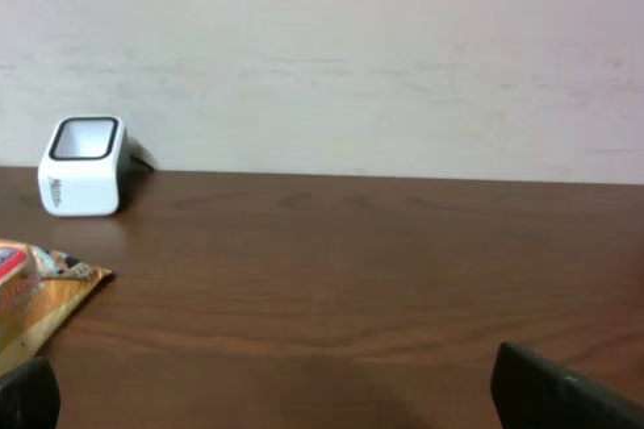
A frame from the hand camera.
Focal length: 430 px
What's the along-axis gap between the gripper tips and the snack bag @ (x=20, y=287)? Tell me briefly. The snack bag @ (x=20, y=287): 19.2cm.
How far left or right should I steer the arm to line up with the snack bag @ (x=20, y=287)? Tell me briefly. 18.0cm to the left, roughly.
